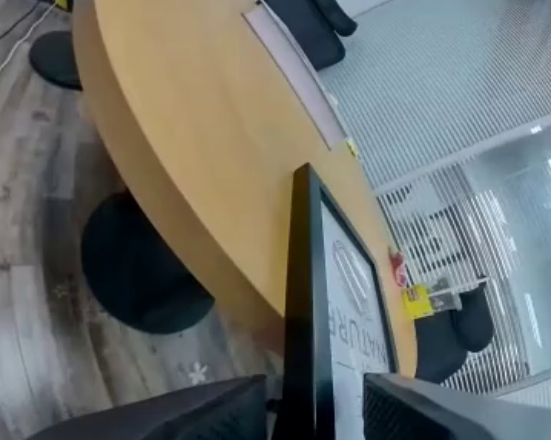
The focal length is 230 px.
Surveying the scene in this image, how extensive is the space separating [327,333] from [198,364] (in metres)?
0.845

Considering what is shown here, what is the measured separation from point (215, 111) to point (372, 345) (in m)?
0.187

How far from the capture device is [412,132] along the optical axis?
0.935m

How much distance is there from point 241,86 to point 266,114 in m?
0.031

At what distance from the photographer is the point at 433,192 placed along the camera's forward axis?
2.881 ft

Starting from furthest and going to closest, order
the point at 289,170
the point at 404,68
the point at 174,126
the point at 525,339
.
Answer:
1. the point at 404,68
2. the point at 525,339
3. the point at 289,170
4. the point at 174,126

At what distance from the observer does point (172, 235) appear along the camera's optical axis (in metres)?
0.091

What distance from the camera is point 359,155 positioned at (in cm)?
105.6

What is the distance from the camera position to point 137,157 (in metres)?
0.084

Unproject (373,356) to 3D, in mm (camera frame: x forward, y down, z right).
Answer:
(139, 99, 70)

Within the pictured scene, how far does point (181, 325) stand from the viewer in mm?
718

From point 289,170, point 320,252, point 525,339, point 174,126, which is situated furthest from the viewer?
point 525,339

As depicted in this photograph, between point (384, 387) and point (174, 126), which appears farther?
point (174, 126)

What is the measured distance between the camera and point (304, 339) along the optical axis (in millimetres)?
88

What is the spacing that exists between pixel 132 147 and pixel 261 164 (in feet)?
0.253

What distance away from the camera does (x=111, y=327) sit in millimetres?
583

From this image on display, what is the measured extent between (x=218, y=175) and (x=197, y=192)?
0.72 inches

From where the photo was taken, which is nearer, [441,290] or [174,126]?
[174,126]

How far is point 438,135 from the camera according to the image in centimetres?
86.9

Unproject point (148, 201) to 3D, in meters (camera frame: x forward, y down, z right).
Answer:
(0.089, -0.008, -0.050)

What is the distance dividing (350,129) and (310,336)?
118.2cm

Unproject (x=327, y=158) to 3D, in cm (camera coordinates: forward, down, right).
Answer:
(34.1, -9.3, 7.6)

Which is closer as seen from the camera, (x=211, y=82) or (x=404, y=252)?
(x=211, y=82)
